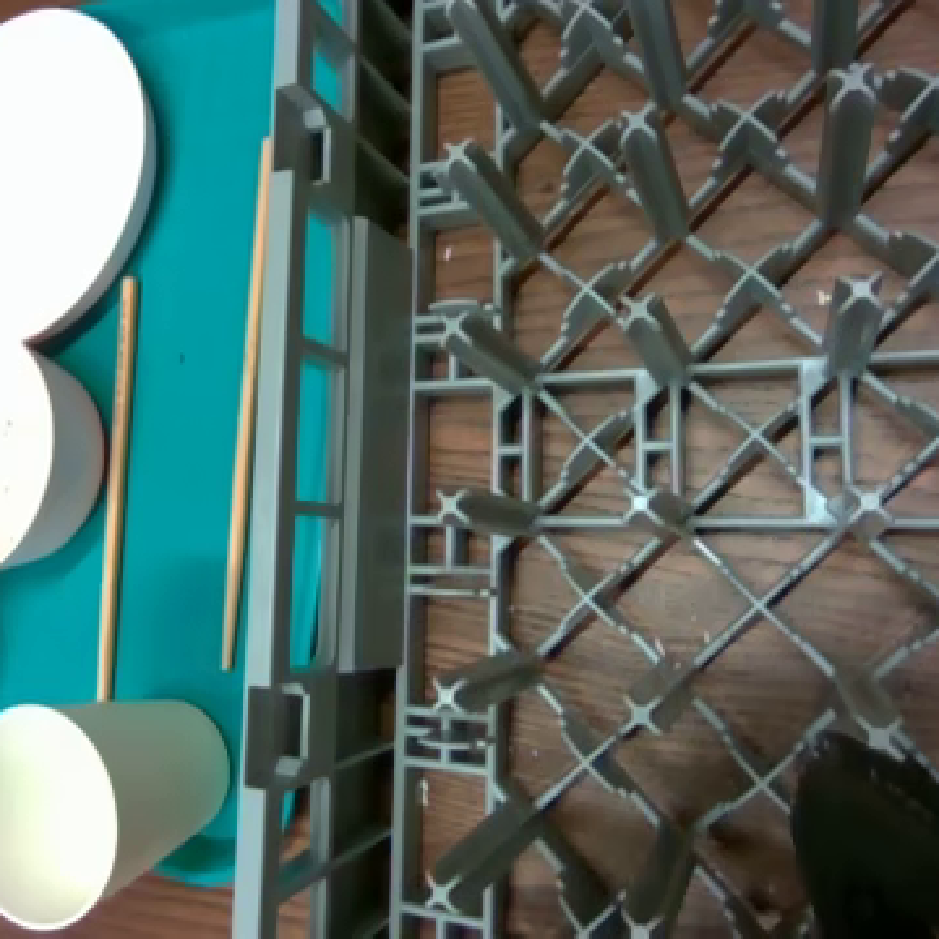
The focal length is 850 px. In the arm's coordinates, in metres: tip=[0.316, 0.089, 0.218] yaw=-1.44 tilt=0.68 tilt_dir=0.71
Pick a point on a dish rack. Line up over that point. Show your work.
Dish rack: pixel (588, 194)
Where the gripper would land: (641, 641)
Offset right in the picture: about -0.013 m
Offset up in the picture: about 0.161 m
Picture right, in the arm's axes = (cos(yaw), sin(yaw)) = (cos(-1.44), sin(-1.44)) = (0.130, -0.991)
Picture up, in the arm's axes = (-sin(yaw), cos(yaw)) = (0.991, 0.130)
Move = offset right * picture right + offset up * picture up = -0.013 * (0.130, -0.991) + 0.161 * (0.991, 0.130) = (0.158, 0.034) m
Target = tip + move = (0.316, 0.089) + (0.158, 0.034) = (0.474, 0.123) m
Length of the move = sqrt(0.158^2 + 0.034^2) = 0.162 m
Lined up to begin with (within 0.02 m)? 0.162 >= 0.02, so no
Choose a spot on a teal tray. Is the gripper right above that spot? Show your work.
Teal tray: pixel (199, 43)
Where the gripper would land: (641, 641)
Offset right in the picture: about -0.205 m
Offset up in the picture: about 0.284 m
Picture right, in the arm's axes = (cos(yaw), sin(yaw)) = (cos(-1.44), sin(-1.44)) = (0.130, -0.991)
Picture up, in the arm's axes = (-sin(yaw), cos(yaw)) = (0.991, 0.130)
Move = offset right * picture right + offset up * picture up = -0.205 * (0.130, -0.991) + 0.284 * (0.991, 0.130) = (0.255, 0.240) m
Target = tip + move = (0.316, 0.089) + (0.255, 0.240) = (0.571, 0.329) m
Length of the move = sqrt(0.255^2 + 0.240^2) = 0.350 m
Lined up (within 0.02 m)? 0.350 >= 0.02, so no
